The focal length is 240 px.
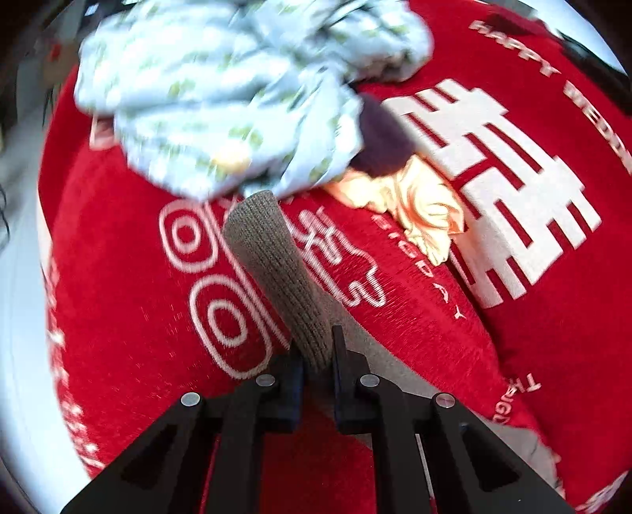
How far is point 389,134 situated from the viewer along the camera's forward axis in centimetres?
28.6

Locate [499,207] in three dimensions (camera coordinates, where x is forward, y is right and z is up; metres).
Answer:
(0.267, 0.256, 0.088)

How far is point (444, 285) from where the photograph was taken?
0.329m

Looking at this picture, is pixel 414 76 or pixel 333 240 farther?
pixel 414 76

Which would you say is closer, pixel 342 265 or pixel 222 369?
pixel 222 369

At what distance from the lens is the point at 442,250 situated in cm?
33.9

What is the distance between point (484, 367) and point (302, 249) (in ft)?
1.004

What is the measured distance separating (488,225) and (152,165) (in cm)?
42.3

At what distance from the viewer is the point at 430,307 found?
0.271m

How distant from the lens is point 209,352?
15.1 cm

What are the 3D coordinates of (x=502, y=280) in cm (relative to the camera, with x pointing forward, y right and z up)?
(27.7, 26.4, -1.6)

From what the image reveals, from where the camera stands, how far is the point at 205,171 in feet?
0.665

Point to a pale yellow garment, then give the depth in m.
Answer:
[419,202], 0.316 m

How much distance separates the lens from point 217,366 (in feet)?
0.483

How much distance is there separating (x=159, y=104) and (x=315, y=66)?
0.209 meters

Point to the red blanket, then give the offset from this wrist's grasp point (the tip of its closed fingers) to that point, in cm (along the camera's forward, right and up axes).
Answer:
(119, 277), offset (2.1, -16.3, 2.8)

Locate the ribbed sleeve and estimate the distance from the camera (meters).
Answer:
(277,269), 0.083 meters

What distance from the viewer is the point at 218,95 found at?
207mm

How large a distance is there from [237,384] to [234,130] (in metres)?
0.224

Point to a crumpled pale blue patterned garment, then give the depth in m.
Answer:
(221, 91), 0.206 m

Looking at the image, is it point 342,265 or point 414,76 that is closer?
point 342,265
